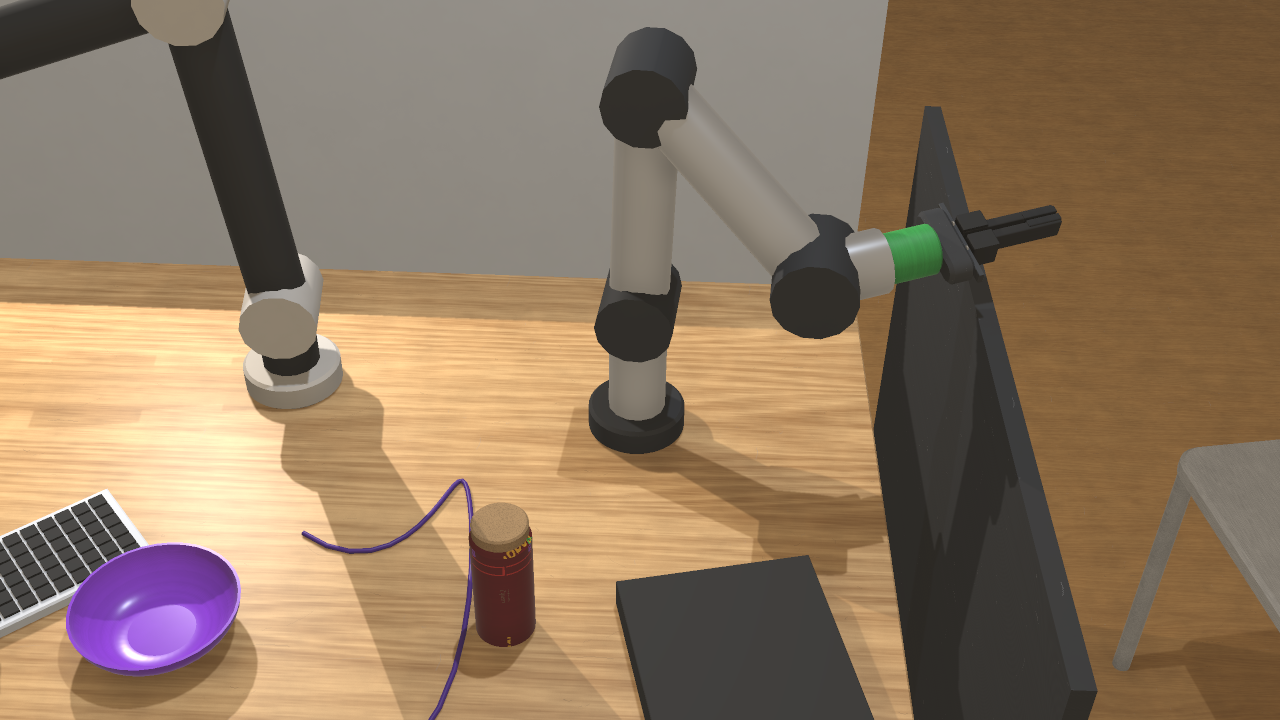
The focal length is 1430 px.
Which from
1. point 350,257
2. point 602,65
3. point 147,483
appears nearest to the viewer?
point 147,483

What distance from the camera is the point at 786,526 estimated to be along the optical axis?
1.59m

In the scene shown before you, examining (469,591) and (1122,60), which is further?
(1122,60)

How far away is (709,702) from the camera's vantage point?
1.36 meters

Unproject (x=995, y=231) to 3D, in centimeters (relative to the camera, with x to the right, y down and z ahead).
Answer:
(36.0, -13.0, 144.6)

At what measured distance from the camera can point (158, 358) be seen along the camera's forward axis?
5.916 feet

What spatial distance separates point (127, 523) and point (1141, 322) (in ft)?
7.45

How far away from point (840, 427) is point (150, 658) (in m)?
0.82

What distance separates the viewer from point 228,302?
1898 millimetres

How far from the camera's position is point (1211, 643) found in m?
2.40

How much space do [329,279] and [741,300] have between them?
56.1 centimetres

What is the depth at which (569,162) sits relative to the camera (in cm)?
195.1

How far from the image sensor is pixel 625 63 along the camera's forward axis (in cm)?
139.7

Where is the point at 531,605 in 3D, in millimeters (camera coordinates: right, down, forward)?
(-109, 246, 1430)

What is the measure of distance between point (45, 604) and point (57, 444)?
26.9 cm

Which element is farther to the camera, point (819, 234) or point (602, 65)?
point (602, 65)

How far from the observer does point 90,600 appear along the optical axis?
145.3cm
